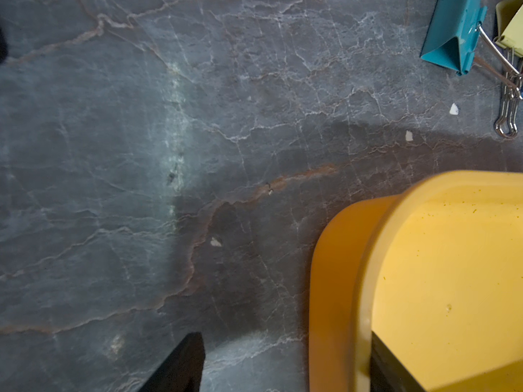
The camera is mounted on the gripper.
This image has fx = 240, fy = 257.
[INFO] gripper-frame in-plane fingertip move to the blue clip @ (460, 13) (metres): right: 0.116, up: 0.121
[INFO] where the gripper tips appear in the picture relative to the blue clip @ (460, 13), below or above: below
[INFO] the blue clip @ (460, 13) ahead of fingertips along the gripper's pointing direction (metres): 0.128
